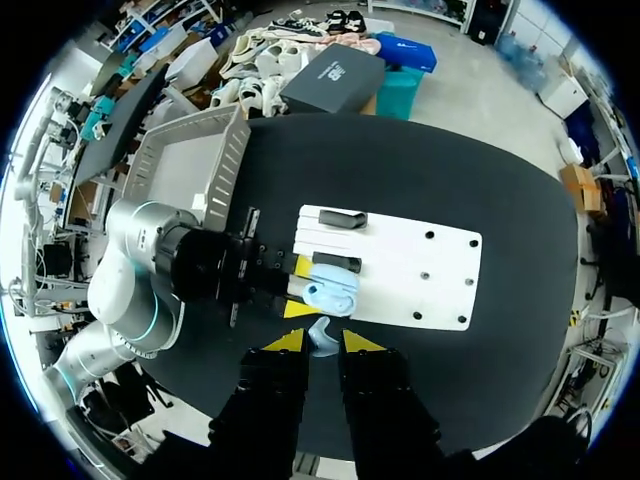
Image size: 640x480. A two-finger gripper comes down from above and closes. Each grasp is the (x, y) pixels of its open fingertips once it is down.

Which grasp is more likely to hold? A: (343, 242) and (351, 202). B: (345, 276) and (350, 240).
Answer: A

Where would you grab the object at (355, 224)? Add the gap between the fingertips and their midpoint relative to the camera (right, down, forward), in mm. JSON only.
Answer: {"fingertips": [[341, 235], [345, 208]], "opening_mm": 41, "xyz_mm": [28, -42, 303]}

